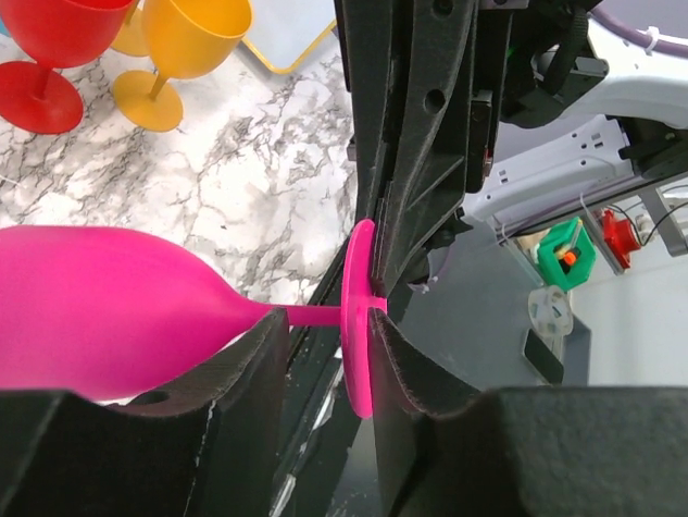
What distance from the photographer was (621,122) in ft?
1.482

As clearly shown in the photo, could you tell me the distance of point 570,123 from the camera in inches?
27.91

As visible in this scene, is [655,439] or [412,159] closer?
[655,439]

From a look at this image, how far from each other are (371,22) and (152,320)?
0.464 feet

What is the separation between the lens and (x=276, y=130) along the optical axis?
596mm

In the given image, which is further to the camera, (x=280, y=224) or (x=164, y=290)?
(x=280, y=224)

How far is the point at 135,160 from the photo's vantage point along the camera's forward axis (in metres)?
0.449

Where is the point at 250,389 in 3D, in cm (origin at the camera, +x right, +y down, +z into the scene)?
(-1.9, 2.6, 8.5)

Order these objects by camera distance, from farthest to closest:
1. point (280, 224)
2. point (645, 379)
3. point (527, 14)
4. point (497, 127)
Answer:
point (645, 379) → point (280, 224) → point (527, 14) → point (497, 127)

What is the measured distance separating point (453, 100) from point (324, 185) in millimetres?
451

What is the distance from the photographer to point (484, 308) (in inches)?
31.87

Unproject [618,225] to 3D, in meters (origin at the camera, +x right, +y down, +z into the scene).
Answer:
(0.903, -0.107, 1.380)

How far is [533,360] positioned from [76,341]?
867 millimetres

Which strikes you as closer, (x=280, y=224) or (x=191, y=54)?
(x=191, y=54)

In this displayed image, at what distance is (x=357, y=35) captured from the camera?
0.165 m

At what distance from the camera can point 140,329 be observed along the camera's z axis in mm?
163

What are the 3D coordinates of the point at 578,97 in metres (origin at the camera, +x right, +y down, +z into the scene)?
(0.163, -0.111, 0.292)

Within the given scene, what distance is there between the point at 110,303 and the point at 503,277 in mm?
849

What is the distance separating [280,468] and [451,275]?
455 millimetres

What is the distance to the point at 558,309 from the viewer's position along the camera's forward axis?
3.086 feet

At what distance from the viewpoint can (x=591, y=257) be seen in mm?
1064

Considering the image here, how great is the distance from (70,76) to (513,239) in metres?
0.864

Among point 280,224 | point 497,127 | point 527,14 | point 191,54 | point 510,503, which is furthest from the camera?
point 280,224
